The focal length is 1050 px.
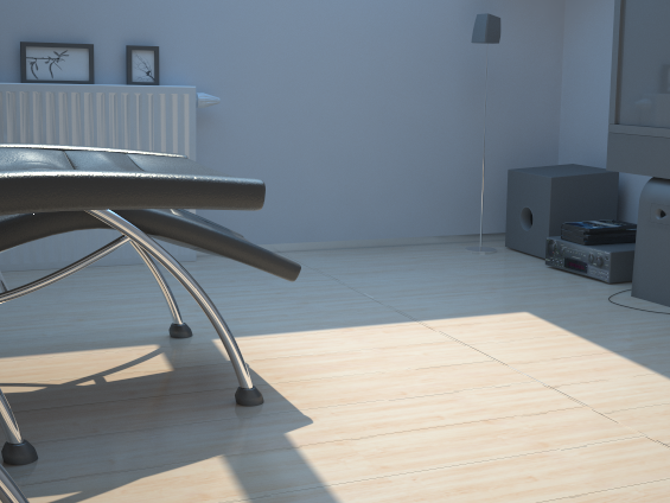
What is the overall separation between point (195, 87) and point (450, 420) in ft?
8.34

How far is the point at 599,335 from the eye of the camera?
360cm

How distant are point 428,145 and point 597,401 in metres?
2.70

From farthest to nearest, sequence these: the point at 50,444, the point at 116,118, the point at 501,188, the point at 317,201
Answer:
the point at 501,188, the point at 317,201, the point at 116,118, the point at 50,444

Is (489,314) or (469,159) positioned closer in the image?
(489,314)

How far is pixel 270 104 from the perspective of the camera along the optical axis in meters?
5.04

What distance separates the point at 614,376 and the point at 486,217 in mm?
2539

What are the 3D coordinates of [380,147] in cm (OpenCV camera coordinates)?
(23, -52, 528)

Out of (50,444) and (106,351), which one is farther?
(106,351)

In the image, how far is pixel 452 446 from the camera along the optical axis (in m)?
2.52

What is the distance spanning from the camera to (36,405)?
2821 millimetres

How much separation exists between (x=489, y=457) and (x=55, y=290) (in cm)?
233

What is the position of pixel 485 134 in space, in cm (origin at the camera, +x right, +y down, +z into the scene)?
(75, -58, 519)

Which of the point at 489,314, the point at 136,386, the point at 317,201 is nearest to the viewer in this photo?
the point at 136,386

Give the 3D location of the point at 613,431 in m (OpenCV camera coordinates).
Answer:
(0.70, 0.45, 2.63)

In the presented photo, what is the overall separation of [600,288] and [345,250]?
4.51ft

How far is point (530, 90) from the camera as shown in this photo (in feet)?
18.2

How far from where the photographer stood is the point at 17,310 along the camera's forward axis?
389 centimetres

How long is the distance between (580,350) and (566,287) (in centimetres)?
103

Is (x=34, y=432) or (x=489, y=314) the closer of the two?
(x=34, y=432)

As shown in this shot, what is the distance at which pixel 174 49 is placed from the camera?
482 cm

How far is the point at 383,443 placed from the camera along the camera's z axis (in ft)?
8.34

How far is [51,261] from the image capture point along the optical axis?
183 inches
